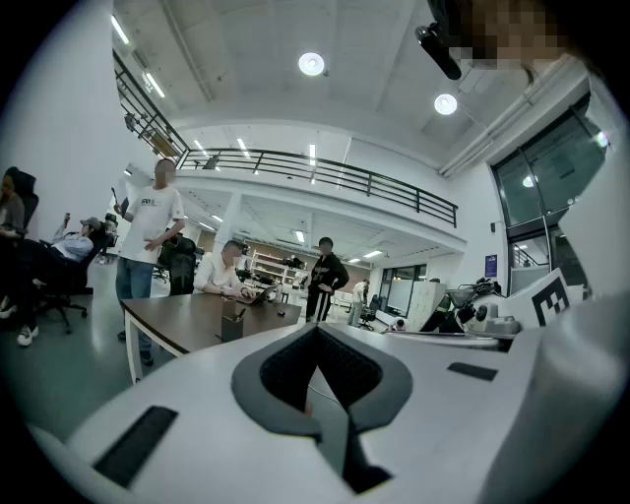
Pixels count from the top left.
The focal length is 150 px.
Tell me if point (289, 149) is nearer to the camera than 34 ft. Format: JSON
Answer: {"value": true}
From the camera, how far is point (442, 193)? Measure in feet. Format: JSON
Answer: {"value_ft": 11.1}
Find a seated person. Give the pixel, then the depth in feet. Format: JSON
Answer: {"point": [219, 274], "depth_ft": 4.2}
